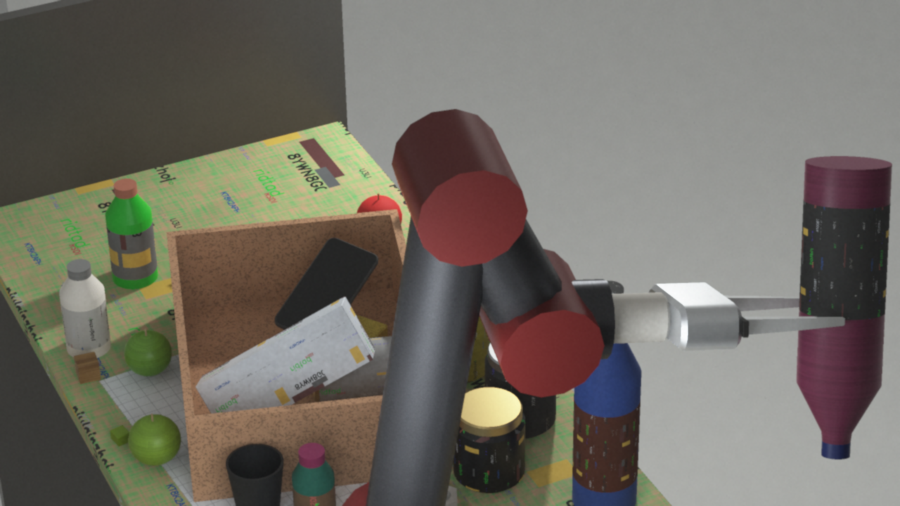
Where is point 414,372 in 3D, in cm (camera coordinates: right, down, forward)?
(-3.5, 11.8, 228.4)

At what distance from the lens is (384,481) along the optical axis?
236.5cm

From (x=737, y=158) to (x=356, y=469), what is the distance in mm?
2541

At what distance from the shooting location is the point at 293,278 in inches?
120.23

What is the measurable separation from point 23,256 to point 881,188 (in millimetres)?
1310

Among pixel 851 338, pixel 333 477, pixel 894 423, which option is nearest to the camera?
pixel 851 338

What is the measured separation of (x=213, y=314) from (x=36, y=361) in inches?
19.78

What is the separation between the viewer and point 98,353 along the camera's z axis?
297.5cm

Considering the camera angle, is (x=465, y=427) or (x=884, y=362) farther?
(x=884, y=362)

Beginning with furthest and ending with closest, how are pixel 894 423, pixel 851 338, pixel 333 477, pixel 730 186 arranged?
pixel 730 186 > pixel 894 423 > pixel 333 477 > pixel 851 338

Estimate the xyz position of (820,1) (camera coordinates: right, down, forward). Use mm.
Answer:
(914, -619, 5727)

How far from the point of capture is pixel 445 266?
2215 mm

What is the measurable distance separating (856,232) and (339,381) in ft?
2.48

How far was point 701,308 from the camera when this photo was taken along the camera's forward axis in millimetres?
2318

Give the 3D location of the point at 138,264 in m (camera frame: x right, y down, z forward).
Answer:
(-0.412, 0.015, 3.082)

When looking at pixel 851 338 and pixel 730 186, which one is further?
pixel 730 186

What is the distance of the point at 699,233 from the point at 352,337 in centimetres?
222.7

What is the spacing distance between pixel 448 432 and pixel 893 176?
2913 millimetres

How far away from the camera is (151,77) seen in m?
3.27

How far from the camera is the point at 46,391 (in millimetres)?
3473

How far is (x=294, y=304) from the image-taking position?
113.90 inches

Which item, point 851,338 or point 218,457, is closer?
point 851,338

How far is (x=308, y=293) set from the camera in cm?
290.3
